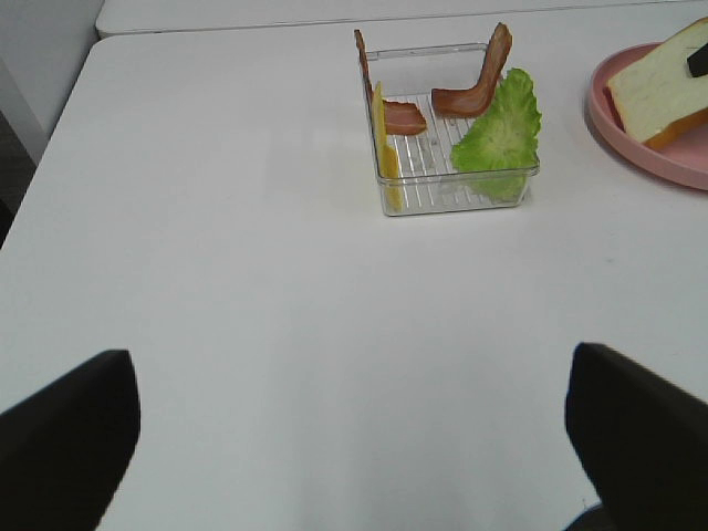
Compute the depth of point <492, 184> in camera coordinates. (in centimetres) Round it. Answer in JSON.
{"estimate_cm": 45}
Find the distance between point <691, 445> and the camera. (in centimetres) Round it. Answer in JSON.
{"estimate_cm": 8}
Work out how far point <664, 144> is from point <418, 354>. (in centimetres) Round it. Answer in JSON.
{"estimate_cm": 31}
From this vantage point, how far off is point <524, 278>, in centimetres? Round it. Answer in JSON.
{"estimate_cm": 43}
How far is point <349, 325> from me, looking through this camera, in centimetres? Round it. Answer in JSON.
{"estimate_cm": 41}
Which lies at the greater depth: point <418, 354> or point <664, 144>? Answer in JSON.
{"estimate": "point <664, 144>"}
